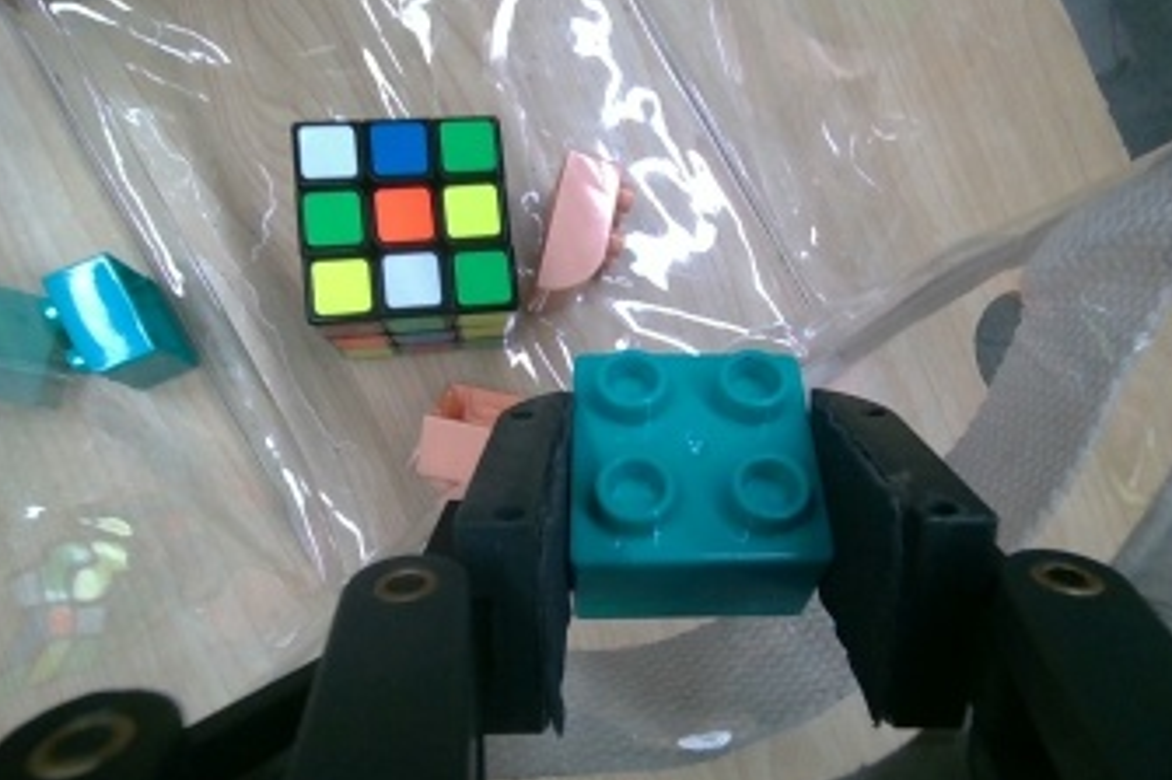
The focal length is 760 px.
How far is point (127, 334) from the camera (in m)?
0.211
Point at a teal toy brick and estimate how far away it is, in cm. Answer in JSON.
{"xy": [697, 540], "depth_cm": 9.0}
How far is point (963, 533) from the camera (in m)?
0.069
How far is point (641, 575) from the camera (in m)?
0.090
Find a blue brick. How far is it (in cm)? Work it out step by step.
Position in the image: (106, 302)
Edge pixels: (71, 345), (162, 300)
Span in the image = sqrt((162 - 71)^2 + (345 - 300)^2) = 102 px
Physical span ≈ 2.7 cm
Depth = focal length * physical span / span in the image = 760 * 2.7 / 102 = 20.1 cm
